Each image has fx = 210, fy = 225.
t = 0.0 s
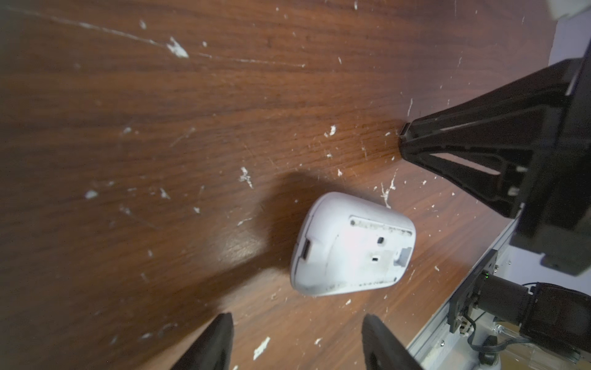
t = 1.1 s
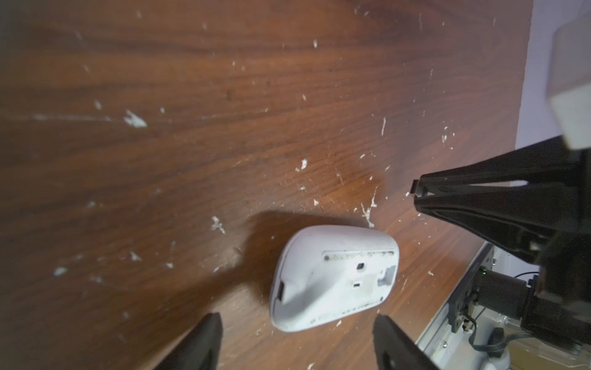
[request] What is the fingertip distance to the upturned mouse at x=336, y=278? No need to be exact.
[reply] 34 millimeters
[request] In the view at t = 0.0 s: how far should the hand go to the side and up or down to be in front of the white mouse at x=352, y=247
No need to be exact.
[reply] 31 millimeters right / 14 millimeters up
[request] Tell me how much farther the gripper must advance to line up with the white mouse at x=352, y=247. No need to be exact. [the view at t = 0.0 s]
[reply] 29 millimeters
